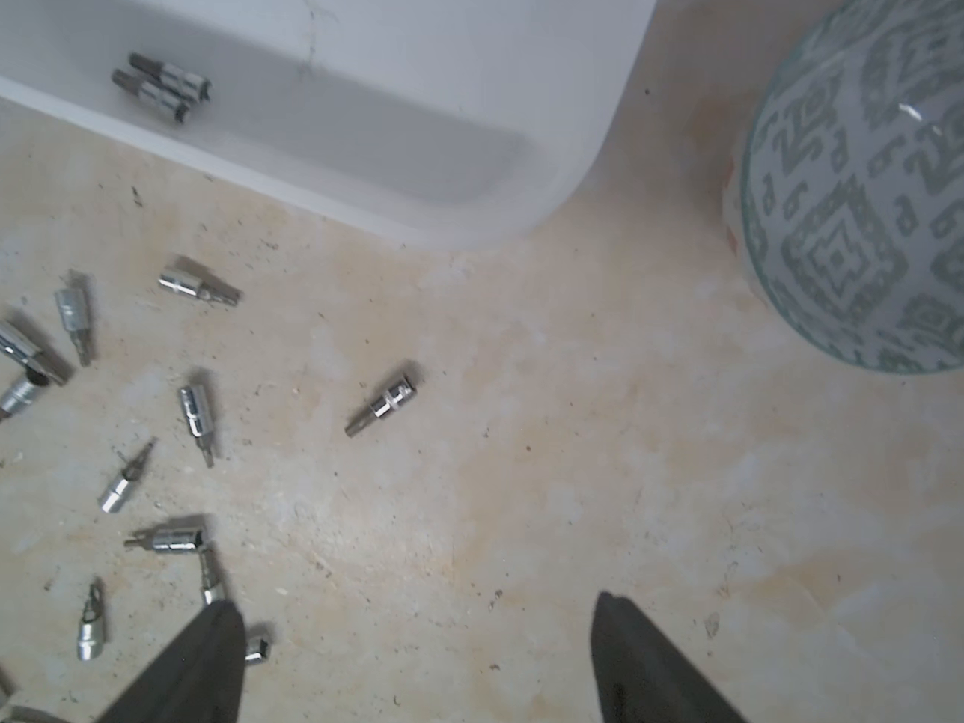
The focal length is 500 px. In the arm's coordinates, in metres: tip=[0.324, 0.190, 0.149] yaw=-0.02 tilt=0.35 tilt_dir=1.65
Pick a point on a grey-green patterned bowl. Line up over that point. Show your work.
Grey-green patterned bowl: at (939, 170)
Where the gripper would land: (433, 401)
Offset right in the image ≈ 0.194 m
Offset up in the image ≈ 0.094 m
Image right, in the arm's axes = (cos(yaw), sin(yaw)) = (cos(-0.02), sin(-0.02)) = (1.000, -0.020)
Image up, in the arm's axes = (-sin(yaw), cos(yaw)) = (0.020, 1.000)
Move = offset right * image right + offset up * image up = 0.194 * (1.000, -0.020) + 0.094 * (0.020, 1.000) = (0.196, 0.090) m
Goal = tip + move = (0.324, 0.190) + (0.196, 0.090) = (0.520, 0.280) m
Distance to move = sqrt(0.196^2 + 0.090^2) = 0.216 m
Already lined up (within 0.02 m)? 0.216 >= 0.02, so no
